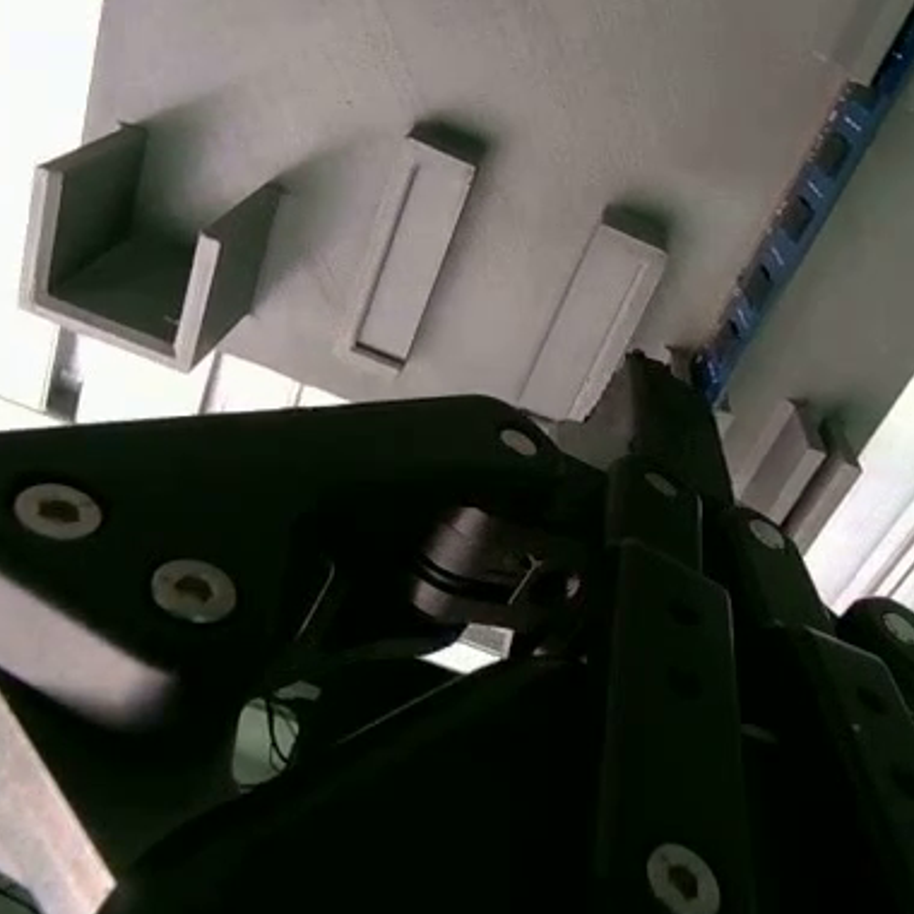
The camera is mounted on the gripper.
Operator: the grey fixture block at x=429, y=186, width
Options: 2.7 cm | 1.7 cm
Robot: 1.7 cm
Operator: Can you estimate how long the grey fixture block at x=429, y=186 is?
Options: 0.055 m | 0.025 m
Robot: 0.055 m
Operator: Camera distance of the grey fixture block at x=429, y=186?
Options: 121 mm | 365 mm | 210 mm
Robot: 210 mm
